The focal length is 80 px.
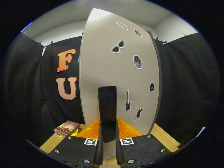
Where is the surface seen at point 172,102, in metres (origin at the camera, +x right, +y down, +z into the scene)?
(0.889, 0.301, 0.830)

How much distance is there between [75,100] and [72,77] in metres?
0.31

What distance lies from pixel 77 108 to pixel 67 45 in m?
0.98

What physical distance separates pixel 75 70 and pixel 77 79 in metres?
0.13

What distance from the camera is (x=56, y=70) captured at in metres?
0.79

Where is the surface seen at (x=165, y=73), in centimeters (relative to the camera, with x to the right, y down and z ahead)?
(74.4, -17.8, 86.7)

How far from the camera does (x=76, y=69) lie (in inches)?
31.31

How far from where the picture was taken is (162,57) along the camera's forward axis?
874 millimetres

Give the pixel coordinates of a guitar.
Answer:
(128, 100)

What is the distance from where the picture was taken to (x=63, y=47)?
800 mm

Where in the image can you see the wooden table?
(164, 137)

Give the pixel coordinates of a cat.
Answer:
[138,113]

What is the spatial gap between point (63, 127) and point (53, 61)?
95.3 centimetres

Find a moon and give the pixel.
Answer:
(137, 62)

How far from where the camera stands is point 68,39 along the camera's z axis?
807mm

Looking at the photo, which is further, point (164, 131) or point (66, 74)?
point (66, 74)

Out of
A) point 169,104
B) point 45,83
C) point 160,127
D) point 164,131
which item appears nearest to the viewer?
point 164,131

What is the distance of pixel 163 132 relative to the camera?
1.555 feet

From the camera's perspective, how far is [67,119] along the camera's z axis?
2.687 feet

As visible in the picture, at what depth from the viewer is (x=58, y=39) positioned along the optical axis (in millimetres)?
803

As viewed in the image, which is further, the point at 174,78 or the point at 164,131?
the point at 174,78
